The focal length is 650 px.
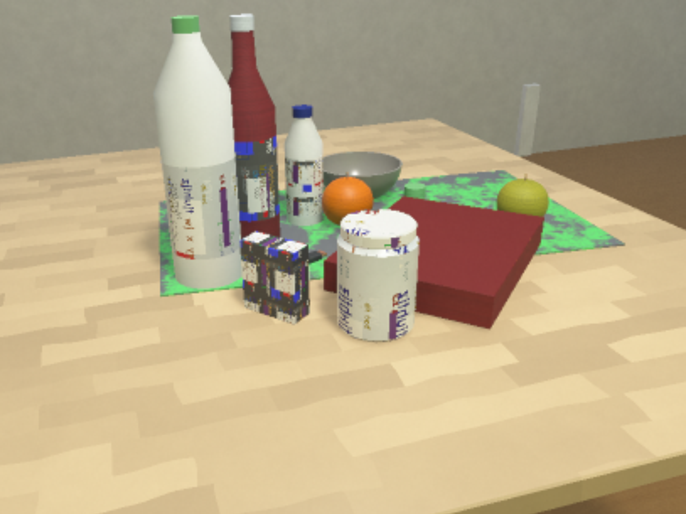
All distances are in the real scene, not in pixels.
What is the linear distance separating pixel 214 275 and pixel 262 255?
10.9cm

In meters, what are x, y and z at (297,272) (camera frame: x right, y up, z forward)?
(-0.049, -0.016, 0.705)

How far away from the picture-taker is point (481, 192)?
1.119 m

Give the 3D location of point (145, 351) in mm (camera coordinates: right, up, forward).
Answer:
(-208, -100, 672)

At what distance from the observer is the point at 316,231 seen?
0.966 m

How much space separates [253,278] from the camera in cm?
73.3

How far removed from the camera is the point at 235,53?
0.829 metres

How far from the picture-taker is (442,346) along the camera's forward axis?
0.689m

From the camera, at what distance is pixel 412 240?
0.662 meters

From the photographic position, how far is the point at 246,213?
35.10 inches

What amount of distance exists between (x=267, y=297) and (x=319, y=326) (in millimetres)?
67

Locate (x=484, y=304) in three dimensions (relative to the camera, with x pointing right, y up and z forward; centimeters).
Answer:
(14.9, -5.0, 70.7)

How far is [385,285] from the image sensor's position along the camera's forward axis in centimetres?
66.0

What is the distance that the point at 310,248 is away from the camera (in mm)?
911

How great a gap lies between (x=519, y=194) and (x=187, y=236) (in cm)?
47.0

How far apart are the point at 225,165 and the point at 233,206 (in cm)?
5.4

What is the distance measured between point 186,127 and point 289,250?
0.588 feet
